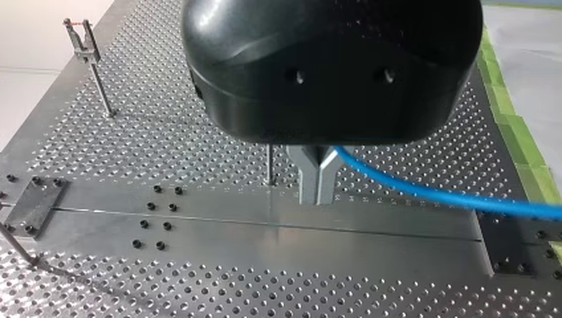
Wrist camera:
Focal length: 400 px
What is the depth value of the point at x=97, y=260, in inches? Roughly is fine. I'd say 20 in.
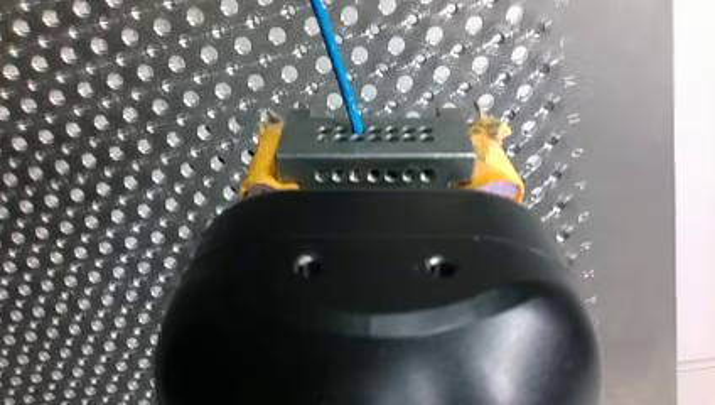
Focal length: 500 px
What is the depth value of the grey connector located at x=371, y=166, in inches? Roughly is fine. I'd say 5 in.
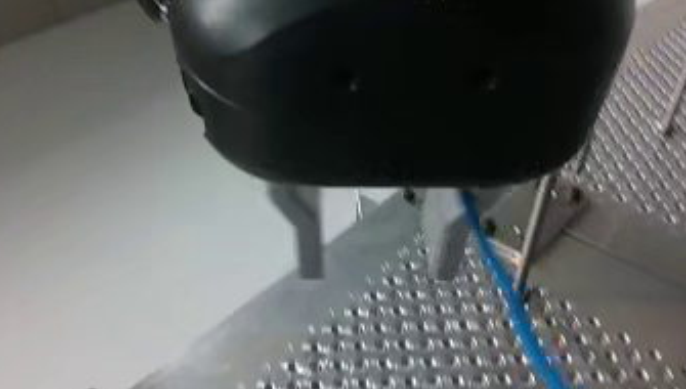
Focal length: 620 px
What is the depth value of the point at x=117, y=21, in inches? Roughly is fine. I'd say 99 in.
